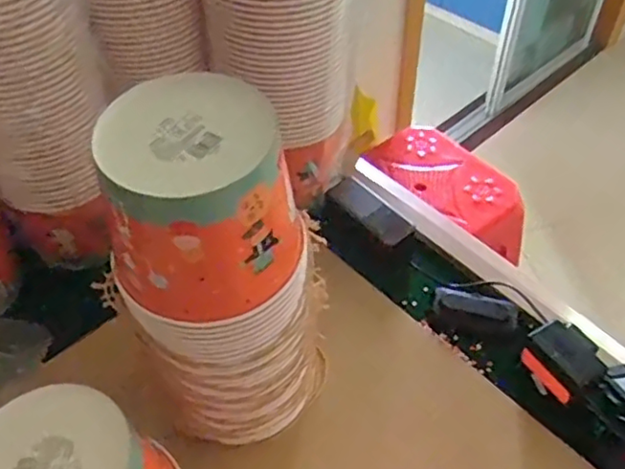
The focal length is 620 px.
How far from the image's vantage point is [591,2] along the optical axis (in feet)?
8.44

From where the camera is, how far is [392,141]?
1241 millimetres

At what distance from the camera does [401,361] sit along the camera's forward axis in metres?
0.72

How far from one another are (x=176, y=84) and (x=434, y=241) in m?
0.47

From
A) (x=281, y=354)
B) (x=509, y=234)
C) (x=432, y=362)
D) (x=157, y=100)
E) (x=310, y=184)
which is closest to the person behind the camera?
(x=157, y=100)

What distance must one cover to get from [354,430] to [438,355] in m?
0.13

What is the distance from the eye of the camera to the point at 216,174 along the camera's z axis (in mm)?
422

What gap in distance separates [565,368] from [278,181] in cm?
40.3

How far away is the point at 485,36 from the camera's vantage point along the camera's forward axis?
2544 millimetres

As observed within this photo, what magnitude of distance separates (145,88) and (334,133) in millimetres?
377

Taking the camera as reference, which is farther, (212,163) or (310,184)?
(310,184)

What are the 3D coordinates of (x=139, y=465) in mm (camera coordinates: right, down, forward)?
(-132, 176, 473)

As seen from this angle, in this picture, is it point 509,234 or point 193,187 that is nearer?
point 193,187

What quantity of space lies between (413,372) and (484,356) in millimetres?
87

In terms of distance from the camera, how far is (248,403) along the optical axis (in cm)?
59.3

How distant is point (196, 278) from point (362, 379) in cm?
32.5

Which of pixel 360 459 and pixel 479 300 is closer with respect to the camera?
pixel 360 459

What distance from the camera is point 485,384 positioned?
2.292 ft

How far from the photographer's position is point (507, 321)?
0.74m

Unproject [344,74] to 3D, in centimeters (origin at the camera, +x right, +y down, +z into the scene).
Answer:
(4.0, -20.1, 78.0)

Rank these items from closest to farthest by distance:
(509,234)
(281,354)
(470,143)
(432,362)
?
(281,354)
(432,362)
(509,234)
(470,143)

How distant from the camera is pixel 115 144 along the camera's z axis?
432 mm

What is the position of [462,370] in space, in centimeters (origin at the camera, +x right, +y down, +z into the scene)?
(17.3, 15.7, 71.4)
